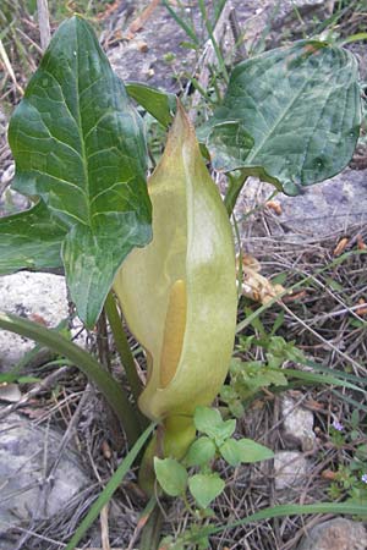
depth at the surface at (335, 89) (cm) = 65
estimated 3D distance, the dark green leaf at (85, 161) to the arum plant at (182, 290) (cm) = 9
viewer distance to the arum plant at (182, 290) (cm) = 62
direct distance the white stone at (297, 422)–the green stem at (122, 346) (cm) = 14
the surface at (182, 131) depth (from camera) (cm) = 61
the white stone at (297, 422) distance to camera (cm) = 73
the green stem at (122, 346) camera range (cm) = 66
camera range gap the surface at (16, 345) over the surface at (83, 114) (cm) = 19
